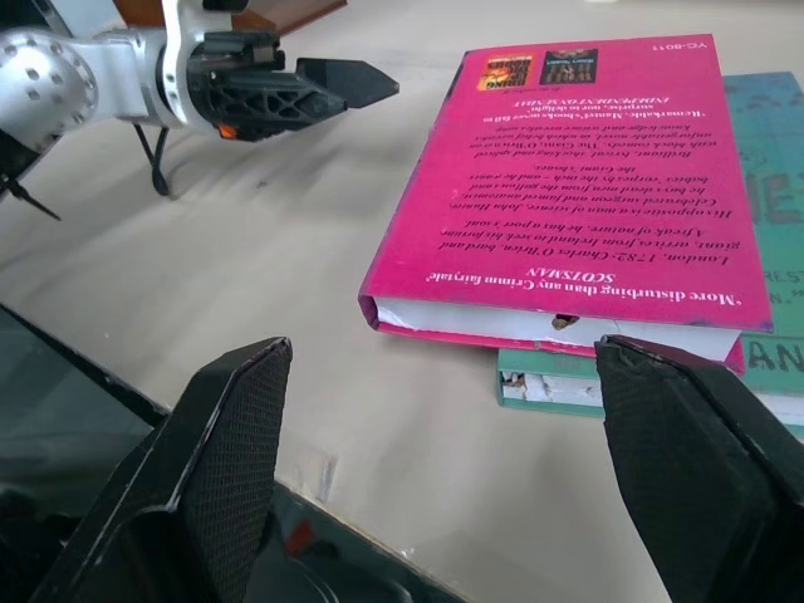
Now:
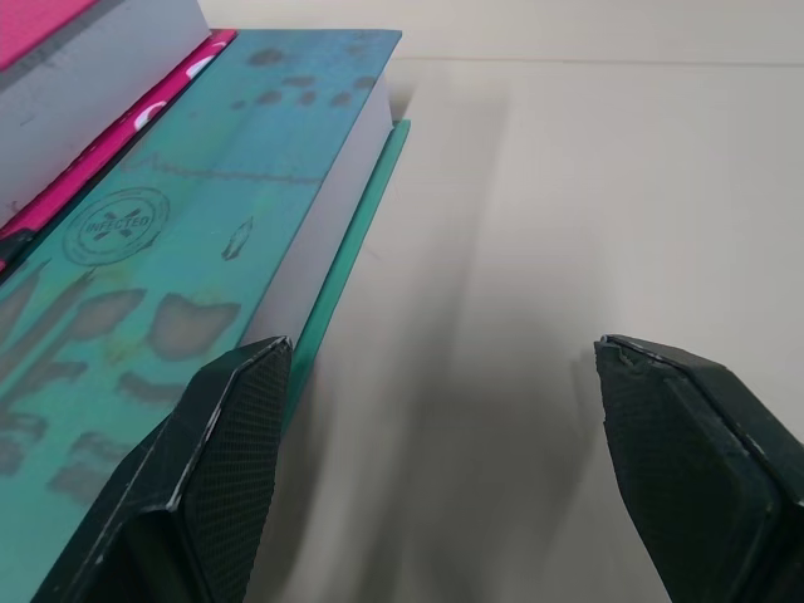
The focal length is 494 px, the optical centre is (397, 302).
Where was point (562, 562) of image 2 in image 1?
out of view
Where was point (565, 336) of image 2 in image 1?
out of view
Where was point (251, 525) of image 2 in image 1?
on the gripper
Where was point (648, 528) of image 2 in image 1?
on the gripper
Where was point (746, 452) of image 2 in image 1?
on the gripper
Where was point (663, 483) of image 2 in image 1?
on the gripper
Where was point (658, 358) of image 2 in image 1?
on the gripper
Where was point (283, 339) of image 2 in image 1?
on the gripper
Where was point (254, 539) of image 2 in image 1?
on the gripper
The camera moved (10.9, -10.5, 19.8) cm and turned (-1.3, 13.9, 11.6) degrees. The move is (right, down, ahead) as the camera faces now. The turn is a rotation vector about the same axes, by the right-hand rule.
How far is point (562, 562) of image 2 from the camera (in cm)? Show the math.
Same point in image 1: out of view, so can't triangulate
Estimated depth ≈ 8.9 cm
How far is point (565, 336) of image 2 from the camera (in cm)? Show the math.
Same point in image 1: out of view, so can't triangulate
Estimated depth ≈ 11.8 cm
